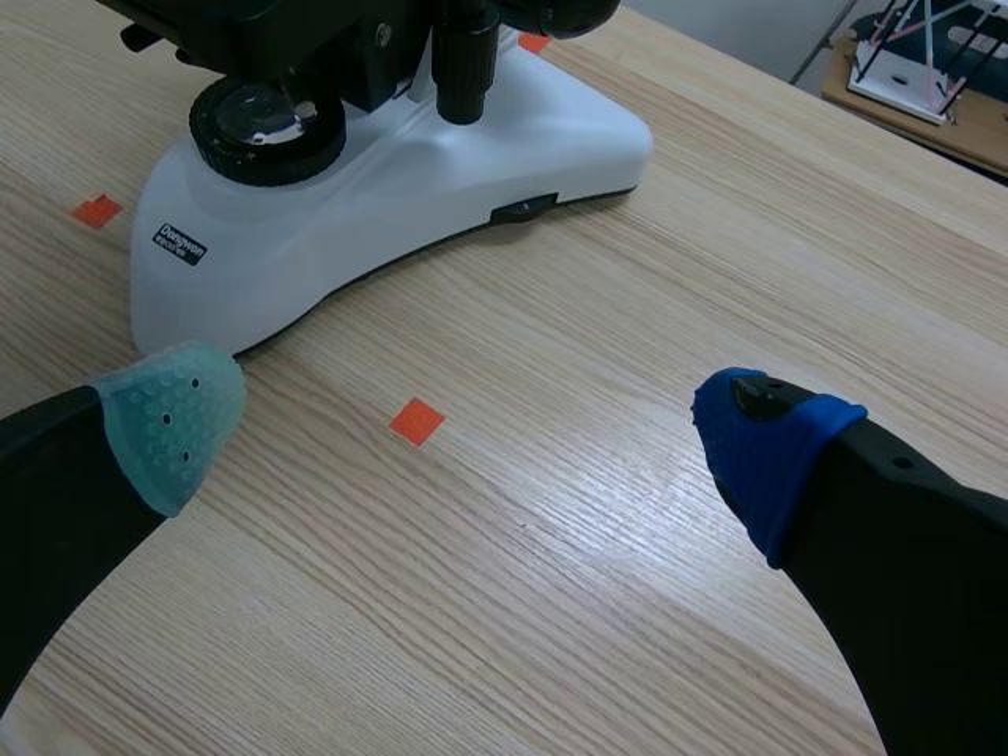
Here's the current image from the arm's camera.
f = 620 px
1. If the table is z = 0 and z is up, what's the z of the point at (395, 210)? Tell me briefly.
It's 4.9 cm up.
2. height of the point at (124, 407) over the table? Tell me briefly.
Its height is 19.0 cm.
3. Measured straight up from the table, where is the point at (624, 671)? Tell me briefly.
It's 0.0 cm up.
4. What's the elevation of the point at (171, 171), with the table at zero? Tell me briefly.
It's 6.3 cm up.
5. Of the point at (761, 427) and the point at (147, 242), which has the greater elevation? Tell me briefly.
The point at (761, 427) is higher.
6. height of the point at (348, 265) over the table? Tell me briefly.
It's 3.0 cm up.
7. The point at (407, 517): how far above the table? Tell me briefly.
Its height is 0.0 cm.
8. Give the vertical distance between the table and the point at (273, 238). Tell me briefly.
It's 6.2 cm up.
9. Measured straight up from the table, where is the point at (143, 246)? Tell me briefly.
It's 5.3 cm up.
